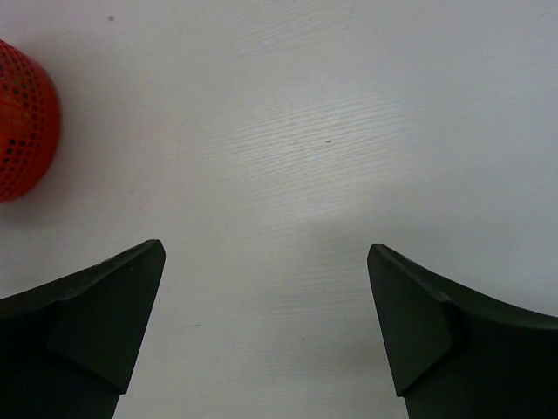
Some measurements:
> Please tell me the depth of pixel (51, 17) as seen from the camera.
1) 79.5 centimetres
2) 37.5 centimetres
2)
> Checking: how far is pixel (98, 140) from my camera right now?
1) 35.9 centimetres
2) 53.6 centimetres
1)
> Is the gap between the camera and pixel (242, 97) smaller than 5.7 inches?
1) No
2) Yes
1)
